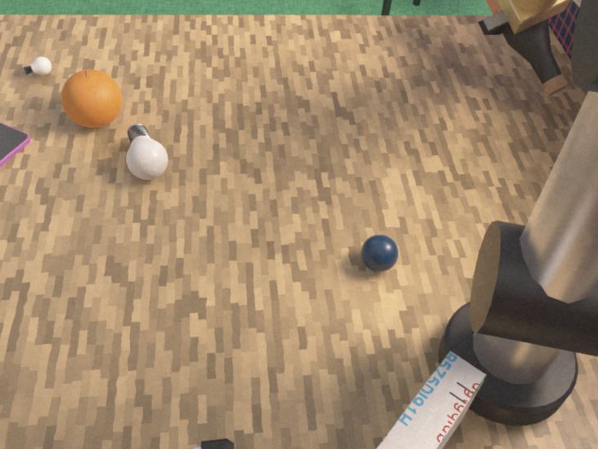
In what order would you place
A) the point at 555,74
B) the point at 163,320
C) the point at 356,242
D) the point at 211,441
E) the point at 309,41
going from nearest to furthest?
the point at 211,441 < the point at 163,320 < the point at 356,242 < the point at 555,74 < the point at 309,41

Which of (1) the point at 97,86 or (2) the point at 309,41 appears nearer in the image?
(1) the point at 97,86

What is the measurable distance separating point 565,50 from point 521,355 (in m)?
0.673

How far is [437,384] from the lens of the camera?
0.559m

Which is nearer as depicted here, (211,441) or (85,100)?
(211,441)

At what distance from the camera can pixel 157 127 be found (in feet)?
2.938

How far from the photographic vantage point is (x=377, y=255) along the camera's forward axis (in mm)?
722

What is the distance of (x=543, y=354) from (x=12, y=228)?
1.939 ft

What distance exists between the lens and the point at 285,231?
78.5 centimetres

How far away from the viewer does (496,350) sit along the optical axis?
1.999ft

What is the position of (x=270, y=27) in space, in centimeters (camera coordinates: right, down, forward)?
(-4.7, -32.2, 107.4)

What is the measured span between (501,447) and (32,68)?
0.786 metres

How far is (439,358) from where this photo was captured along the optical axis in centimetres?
67.4

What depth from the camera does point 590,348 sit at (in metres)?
0.546

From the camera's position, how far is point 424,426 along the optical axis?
53.3 centimetres

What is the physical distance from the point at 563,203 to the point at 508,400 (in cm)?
23.0

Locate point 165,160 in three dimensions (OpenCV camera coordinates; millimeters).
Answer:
(-165, -79, 809)

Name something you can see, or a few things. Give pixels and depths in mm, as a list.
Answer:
- ball (379,253): 721 mm
- bulb (145,154): 792 mm
